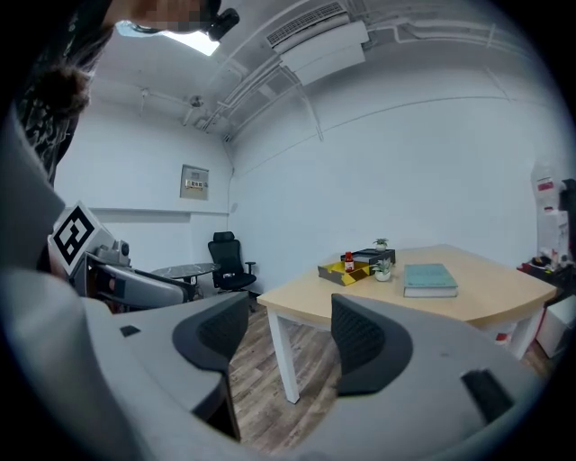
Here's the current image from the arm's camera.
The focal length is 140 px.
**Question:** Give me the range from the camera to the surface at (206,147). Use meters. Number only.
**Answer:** 2.1

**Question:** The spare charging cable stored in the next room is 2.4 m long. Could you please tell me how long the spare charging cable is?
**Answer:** The spare charging cable is 2.4 m long.

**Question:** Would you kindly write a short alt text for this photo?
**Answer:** A gripper's fingers reach toward a wooden table in a white-walled room.

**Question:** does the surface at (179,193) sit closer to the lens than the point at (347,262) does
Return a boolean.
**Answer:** False

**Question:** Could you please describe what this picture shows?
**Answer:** A wide-angle view from a gripper shows a white-walled room with a light wooden table holding a teal book, a small yellow and black tray and little potted plants, with a black office chair in the background.

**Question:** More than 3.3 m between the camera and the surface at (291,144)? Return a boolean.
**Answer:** False

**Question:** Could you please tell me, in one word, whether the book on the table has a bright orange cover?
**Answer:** Teal.

